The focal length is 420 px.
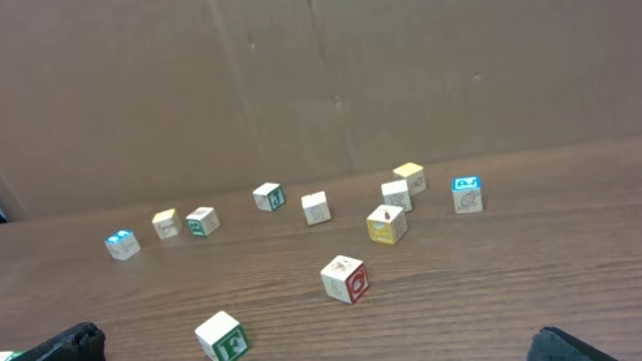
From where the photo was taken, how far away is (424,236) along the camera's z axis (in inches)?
17.68

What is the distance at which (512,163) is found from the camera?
548mm

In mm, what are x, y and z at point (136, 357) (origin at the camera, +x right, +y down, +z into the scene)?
(-175, 168, 397)

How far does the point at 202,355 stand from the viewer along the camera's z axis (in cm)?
37.5

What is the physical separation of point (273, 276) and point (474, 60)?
1.188 ft

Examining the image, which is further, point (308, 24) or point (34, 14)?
point (34, 14)

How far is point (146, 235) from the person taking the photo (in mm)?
650

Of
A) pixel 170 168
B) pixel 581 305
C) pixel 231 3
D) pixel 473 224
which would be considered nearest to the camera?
pixel 581 305

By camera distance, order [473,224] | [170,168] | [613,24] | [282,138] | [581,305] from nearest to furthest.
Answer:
[581,305], [473,224], [613,24], [282,138], [170,168]

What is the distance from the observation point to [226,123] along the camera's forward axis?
0.67m

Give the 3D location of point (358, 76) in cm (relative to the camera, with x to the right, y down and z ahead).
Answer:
(5.1, -14.2, 57.9)

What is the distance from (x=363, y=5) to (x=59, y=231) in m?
0.67

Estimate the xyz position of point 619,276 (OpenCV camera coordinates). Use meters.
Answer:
(0.236, 0.076, 0.326)

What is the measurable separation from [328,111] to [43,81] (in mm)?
514

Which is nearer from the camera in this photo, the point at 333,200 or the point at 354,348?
the point at 354,348

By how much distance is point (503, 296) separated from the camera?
1.118ft

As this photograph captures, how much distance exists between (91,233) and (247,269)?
384mm

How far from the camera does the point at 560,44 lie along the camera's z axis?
502mm

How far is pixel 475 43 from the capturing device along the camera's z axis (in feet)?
1.72

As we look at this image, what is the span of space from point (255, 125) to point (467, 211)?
0.35 metres

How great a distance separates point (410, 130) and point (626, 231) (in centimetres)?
29.3

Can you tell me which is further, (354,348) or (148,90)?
(148,90)

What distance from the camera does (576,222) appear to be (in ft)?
1.32
